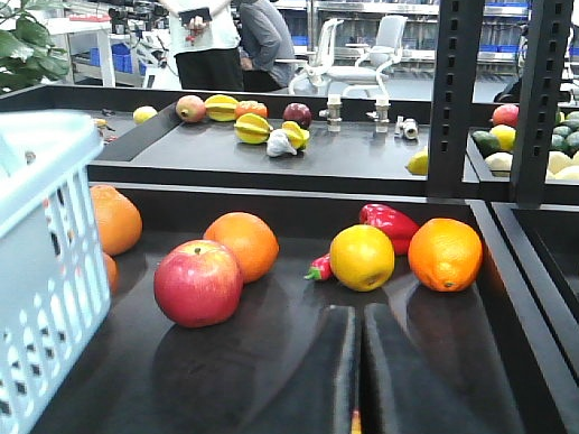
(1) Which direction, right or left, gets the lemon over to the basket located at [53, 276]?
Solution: left
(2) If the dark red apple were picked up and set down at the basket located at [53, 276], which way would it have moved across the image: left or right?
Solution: left
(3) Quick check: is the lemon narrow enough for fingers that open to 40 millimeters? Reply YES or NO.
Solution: NO
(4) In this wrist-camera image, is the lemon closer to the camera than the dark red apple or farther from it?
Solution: closer
